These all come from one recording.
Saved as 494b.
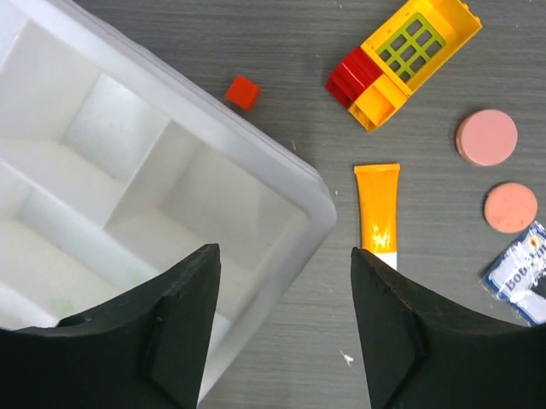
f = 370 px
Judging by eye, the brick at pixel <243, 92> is 36.6 cm from the camera.
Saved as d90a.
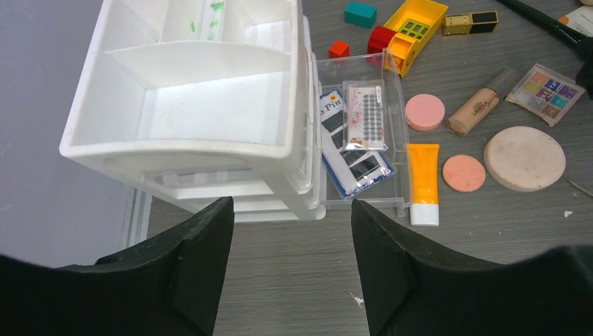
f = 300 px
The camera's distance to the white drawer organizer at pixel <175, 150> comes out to 20.8 cm.
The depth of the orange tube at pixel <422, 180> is 40.2 cm.
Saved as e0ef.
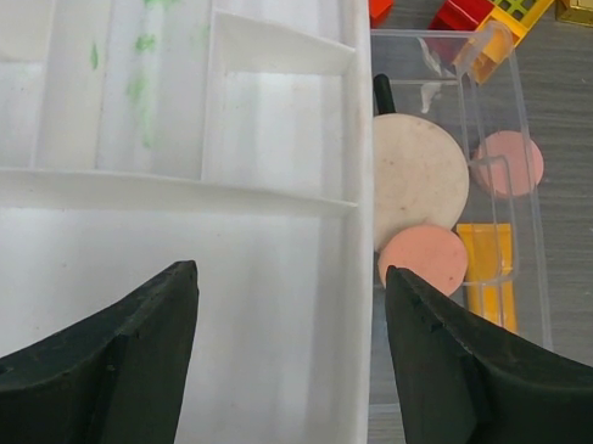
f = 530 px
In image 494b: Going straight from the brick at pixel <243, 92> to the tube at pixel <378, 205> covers 17.8 cm.
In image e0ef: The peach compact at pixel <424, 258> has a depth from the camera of 31.5 cm.
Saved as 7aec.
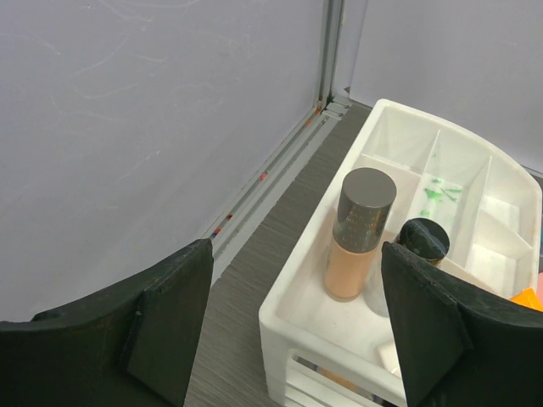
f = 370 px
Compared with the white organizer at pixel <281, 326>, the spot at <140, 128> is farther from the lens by 18.3 cm.
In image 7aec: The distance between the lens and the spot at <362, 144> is 29.6 cm.
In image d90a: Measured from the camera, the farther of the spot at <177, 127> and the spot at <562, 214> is the spot at <562, 214>.
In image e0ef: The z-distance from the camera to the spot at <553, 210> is 43.3 cm.
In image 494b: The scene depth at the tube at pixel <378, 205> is 37.6 cm.
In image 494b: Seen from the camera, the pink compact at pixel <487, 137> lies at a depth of 35.0 cm.
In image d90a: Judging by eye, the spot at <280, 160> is 22.0 cm from the camera.
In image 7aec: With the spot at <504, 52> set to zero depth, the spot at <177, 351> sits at -43.2 cm.
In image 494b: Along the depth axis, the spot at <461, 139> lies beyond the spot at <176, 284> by 25.7 cm.
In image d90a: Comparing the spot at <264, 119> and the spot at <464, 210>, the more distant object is the spot at <464, 210>.
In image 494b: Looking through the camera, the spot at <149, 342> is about 7.5 cm away.
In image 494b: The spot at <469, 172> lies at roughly 37.2 cm from the camera.
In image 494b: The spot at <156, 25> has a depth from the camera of 38.4 cm.
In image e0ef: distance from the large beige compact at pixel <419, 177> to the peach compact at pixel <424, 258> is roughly 5.0 cm
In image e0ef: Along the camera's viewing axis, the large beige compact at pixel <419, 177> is 32.2 cm out.
